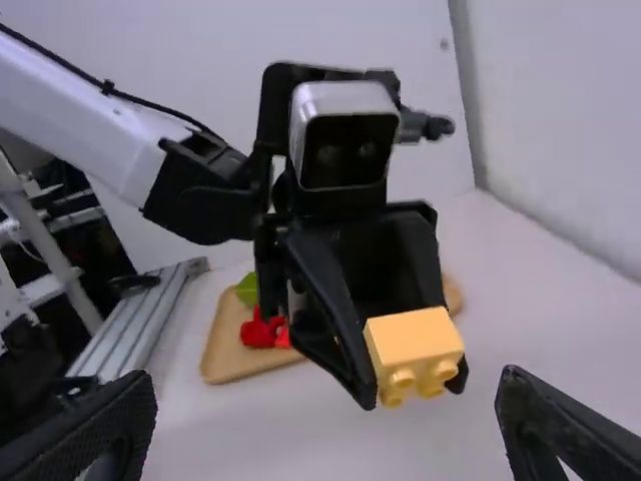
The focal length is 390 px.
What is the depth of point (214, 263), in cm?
89.6
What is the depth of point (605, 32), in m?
0.450
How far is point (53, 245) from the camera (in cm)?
108.4
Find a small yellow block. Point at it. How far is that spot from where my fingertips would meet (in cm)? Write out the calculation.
Where the fingertips would meet: pixel (324, 389), depth ≈ 9.5 cm
Small yellow block: pixel (415, 346), depth ≈ 13.9 cm
Forward = object depth - fingertip depth = 13.9 - 9.5 = 4.4 cm
Right of the fingertips ≈ 3.2 cm
Down from the fingertips ≈ 0.1 cm
Total distance = √(forward² + right² + down²) = √(4.4² + 3.2² + 0.1²) = 5.4 cm
